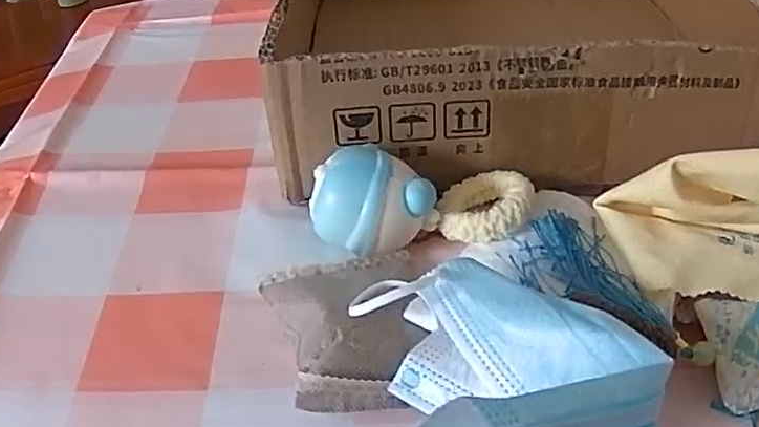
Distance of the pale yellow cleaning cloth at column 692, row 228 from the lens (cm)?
32.7
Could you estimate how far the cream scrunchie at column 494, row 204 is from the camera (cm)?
34.6
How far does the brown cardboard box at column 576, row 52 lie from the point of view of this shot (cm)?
31.3
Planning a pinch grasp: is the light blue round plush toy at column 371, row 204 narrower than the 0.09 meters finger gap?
Yes
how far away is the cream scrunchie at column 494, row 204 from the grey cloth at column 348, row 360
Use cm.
11.7
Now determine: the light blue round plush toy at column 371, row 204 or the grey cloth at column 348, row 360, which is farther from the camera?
light blue round plush toy
